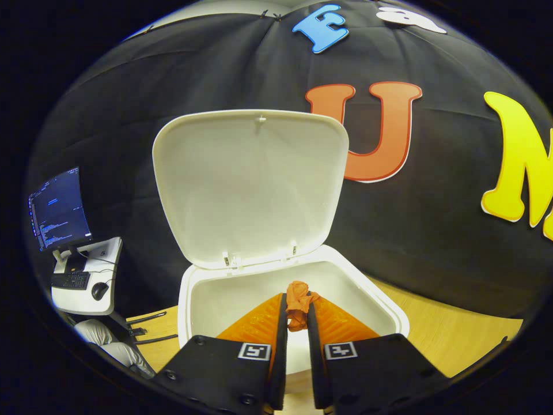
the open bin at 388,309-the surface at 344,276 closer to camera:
The open bin at 388,309.
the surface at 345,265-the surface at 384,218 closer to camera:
The surface at 345,265.
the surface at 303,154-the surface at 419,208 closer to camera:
The surface at 303,154.
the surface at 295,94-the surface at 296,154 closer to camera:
The surface at 296,154.
